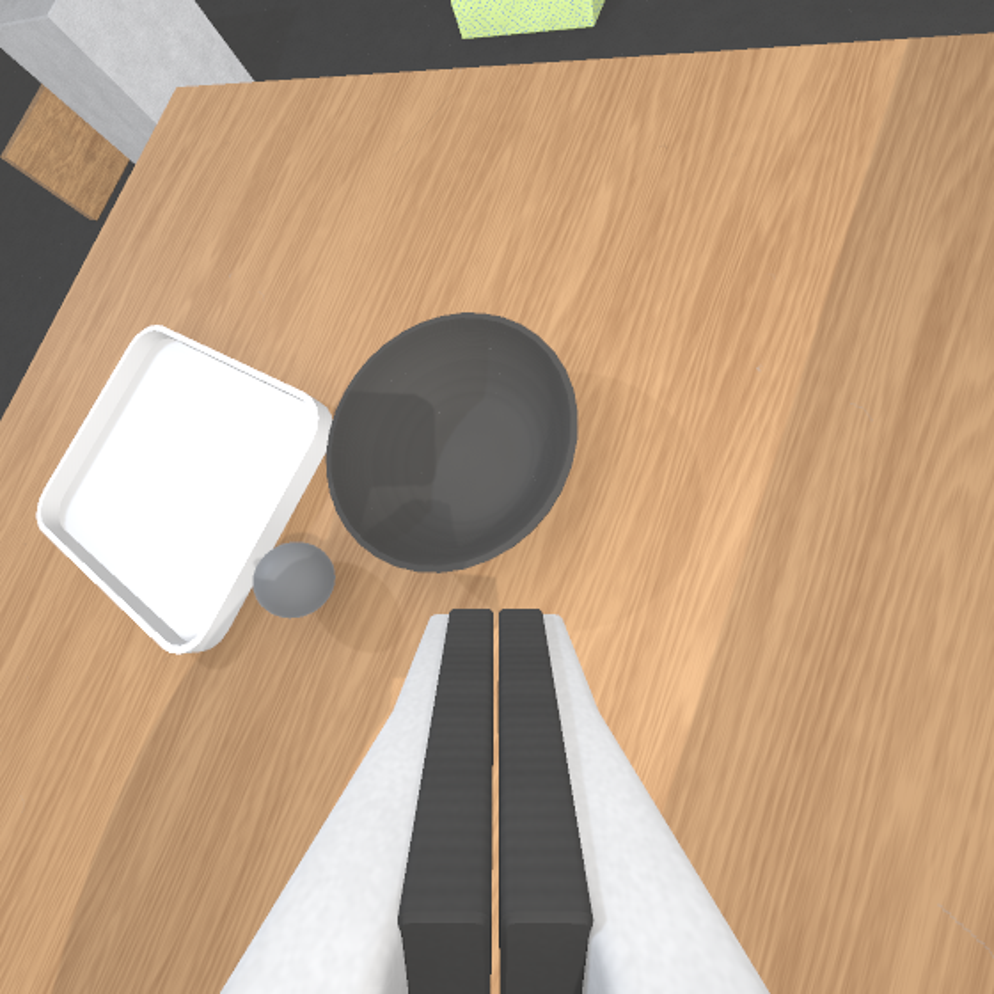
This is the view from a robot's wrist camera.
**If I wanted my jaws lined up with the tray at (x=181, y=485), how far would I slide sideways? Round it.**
left by 22cm

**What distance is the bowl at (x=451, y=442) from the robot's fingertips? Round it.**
18cm

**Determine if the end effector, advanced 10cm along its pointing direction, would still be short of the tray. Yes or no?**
yes

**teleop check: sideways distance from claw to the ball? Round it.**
left by 10cm

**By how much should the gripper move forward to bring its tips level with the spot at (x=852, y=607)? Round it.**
8cm

